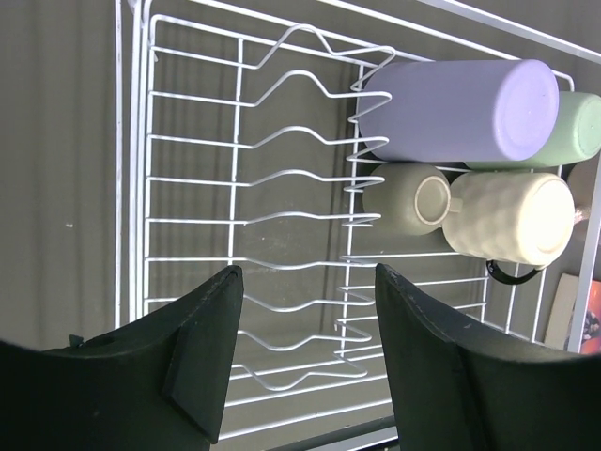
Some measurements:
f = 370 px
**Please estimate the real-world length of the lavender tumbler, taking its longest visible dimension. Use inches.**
approximately 5 inches

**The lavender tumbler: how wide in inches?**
approximately 3 inches

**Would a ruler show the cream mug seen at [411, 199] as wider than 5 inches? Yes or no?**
no

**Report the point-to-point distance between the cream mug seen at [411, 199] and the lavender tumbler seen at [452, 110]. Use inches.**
approximately 3 inches

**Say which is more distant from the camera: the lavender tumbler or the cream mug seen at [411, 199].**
the cream mug

